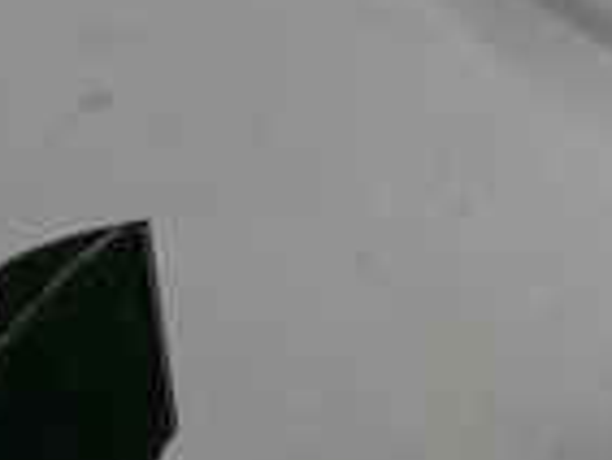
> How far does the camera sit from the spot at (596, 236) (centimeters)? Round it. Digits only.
27
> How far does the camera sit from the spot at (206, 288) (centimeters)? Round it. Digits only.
27
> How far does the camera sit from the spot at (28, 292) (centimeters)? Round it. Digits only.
8
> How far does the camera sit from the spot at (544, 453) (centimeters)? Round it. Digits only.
23
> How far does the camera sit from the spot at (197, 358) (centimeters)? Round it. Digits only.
26
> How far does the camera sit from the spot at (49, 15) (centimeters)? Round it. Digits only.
36
